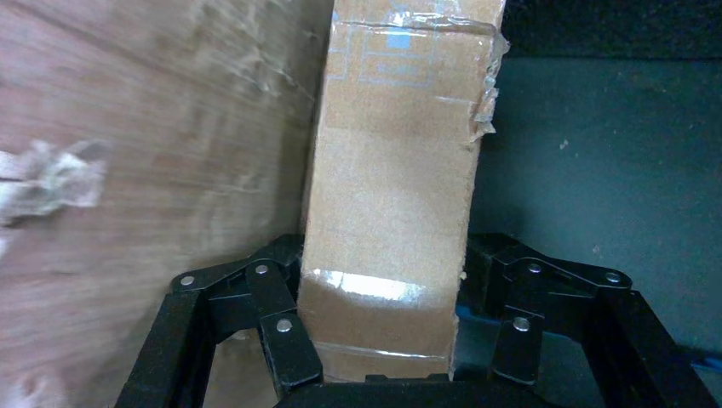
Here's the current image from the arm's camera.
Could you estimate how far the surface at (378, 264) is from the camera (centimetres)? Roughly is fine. 12 cm
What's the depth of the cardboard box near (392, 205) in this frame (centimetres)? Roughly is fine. 12 cm
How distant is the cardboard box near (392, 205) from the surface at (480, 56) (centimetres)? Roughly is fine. 5 cm
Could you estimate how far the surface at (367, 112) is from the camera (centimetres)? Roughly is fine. 12 cm
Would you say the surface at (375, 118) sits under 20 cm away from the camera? yep
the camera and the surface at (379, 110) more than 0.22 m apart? nope
